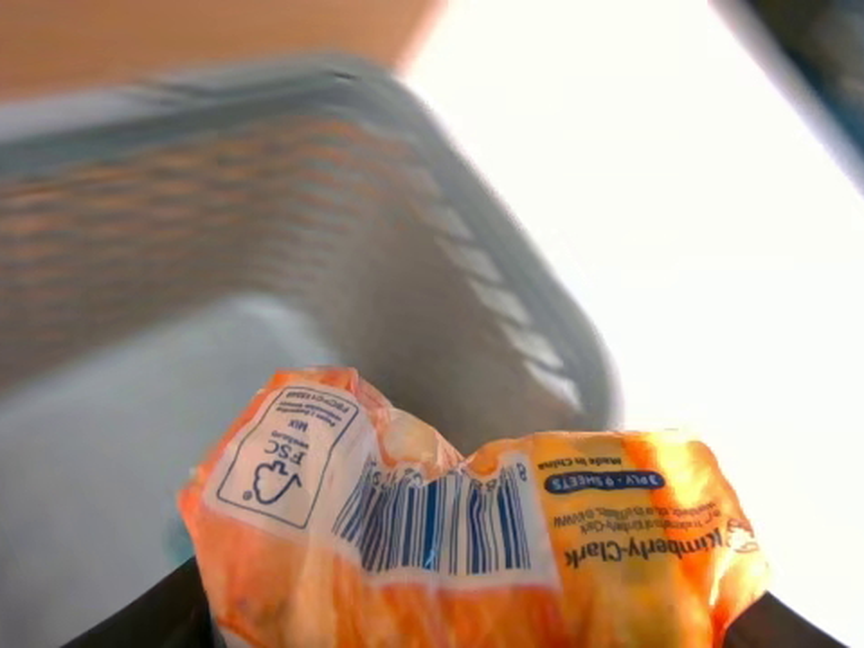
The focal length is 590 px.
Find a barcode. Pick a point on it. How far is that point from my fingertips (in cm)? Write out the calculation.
Where the fingertips would meet: pixel (446, 531), depth ≈ 9.5 cm
Barcode: pixel (441, 528), depth ≈ 6.6 cm
Ahead = object depth − fingertip depth = 6.6 − 9.5 = -2.9 cm
Right of the fingertips ≈ 0.0 cm
Down from the fingertips ≈ -1.1 cm
Total distance = √(ahead² + right² + down²) = √((-2.9)² + 0.0² + (-1.1)²) = 3.1 cm
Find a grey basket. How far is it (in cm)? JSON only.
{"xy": [179, 233], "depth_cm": 37.5}
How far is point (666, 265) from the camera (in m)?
0.549
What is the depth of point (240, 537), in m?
0.062
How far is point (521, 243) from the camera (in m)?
0.378
